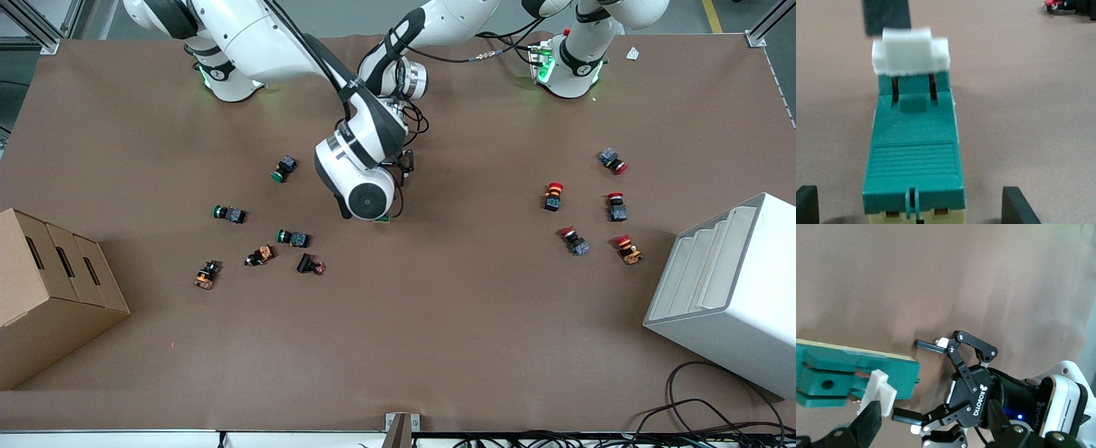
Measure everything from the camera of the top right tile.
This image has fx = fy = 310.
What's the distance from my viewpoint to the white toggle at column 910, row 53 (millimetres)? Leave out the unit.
173
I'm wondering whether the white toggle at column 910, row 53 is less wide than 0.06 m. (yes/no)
yes
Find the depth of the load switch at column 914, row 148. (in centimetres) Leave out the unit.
15
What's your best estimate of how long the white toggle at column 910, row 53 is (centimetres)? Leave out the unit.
4
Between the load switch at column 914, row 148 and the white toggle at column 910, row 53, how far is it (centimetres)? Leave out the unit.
5
